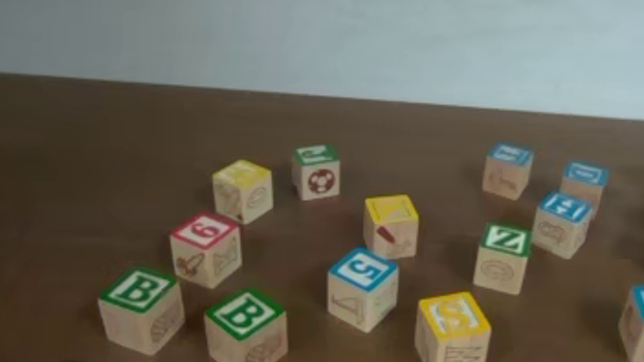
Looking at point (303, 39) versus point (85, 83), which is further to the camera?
point (85, 83)

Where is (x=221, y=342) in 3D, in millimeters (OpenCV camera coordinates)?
(-50, 81, 308)

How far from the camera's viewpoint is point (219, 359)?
1.042ft

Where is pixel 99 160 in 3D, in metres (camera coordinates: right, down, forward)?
(-0.180, -0.017, 0.514)

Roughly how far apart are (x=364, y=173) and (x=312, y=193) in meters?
0.06

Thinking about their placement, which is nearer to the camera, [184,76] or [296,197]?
[296,197]

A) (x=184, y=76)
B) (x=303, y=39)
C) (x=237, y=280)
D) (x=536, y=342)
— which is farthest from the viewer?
(x=184, y=76)

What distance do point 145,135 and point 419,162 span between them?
245mm

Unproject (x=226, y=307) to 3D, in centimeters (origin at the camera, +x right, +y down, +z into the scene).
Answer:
(-4.8, 6.5, 31.6)

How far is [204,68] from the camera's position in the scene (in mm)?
647

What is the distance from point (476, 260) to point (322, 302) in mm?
98

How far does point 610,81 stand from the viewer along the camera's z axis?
0.58 meters

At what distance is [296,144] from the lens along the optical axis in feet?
1.78

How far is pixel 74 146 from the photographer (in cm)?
53.7

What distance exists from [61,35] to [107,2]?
68 mm

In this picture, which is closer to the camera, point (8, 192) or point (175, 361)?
point (175, 361)

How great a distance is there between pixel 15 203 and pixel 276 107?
248mm

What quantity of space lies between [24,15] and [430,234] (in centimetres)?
48.8

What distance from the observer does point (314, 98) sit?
631mm

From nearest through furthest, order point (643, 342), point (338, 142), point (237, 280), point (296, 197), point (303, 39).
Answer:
point (643, 342) → point (237, 280) → point (296, 197) → point (338, 142) → point (303, 39)

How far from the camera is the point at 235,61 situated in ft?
2.08

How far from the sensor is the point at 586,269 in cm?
38.2

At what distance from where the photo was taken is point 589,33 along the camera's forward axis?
1.823 ft
